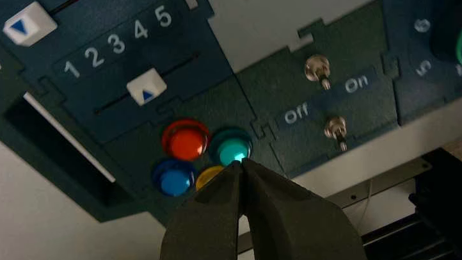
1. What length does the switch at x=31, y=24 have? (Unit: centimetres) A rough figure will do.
2cm
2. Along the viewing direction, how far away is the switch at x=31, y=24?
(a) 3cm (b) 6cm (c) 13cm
c
